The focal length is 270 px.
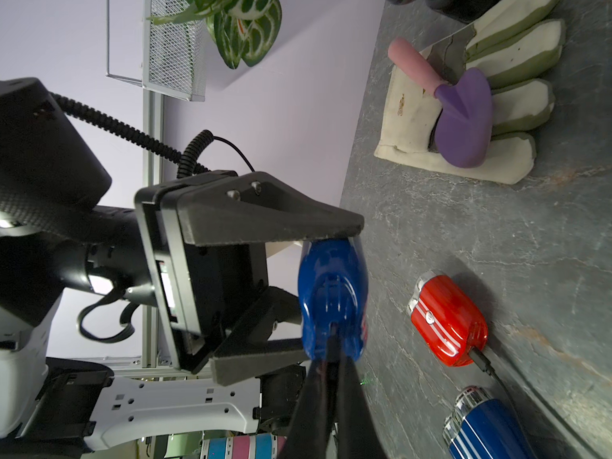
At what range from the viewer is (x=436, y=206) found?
0.909 ft

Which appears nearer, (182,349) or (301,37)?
(182,349)

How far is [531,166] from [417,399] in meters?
0.237

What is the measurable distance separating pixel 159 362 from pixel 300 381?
424 mm

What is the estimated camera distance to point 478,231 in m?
0.221

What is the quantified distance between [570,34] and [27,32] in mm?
722

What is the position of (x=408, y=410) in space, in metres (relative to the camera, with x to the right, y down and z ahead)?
(0.114, 0.185, 0.290)

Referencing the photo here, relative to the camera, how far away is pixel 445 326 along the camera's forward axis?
0.208 meters

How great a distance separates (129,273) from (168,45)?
0.389m

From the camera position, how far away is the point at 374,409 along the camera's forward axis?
360mm

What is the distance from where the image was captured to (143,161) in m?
0.547

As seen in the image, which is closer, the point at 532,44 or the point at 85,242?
the point at 85,242

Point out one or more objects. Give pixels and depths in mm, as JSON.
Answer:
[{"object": "glossy blue shaver", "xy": [332, 288], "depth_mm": 116}, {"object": "thin black plug", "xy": [332, 353], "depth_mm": 99}]

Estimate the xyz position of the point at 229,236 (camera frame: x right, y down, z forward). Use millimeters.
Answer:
(-34, 3, 124)

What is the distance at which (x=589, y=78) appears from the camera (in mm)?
149

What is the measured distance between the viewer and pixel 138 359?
2.226 ft

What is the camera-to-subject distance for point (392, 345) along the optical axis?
332 millimetres

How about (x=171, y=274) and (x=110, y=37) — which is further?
(x=110, y=37)
